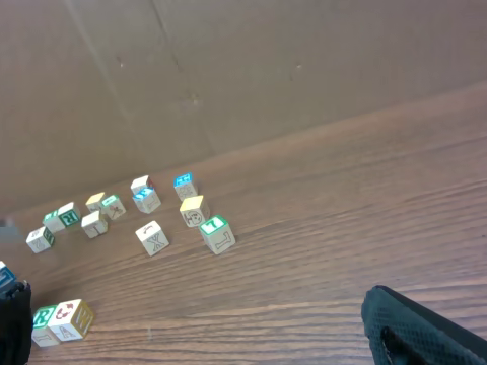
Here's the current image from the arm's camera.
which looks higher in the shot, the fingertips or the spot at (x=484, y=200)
the spot at (x=484, y=200)
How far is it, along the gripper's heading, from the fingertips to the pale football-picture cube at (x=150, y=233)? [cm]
29.2
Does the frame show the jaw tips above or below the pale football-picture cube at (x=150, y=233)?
below
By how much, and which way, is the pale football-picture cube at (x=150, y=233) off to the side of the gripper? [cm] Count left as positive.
7.6
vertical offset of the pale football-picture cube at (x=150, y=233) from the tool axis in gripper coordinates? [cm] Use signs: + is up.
-17.0
